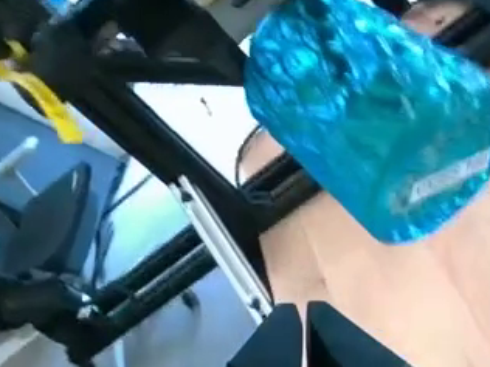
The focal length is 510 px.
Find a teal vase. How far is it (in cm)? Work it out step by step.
Pixel: (389, 115)
Opposite edges: (308, 171), (433, 42)
Size in the image = sqrt((433 - 308)^2 + (171 - 42)^2) = 180 px
Real size ≈ 6.0 cm
Depth = focal length * real size / size in the image = 510 * 6.0 / 180 = 17.0 cm
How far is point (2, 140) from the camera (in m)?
2.852
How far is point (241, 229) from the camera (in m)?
0.518
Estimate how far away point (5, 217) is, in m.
2.115
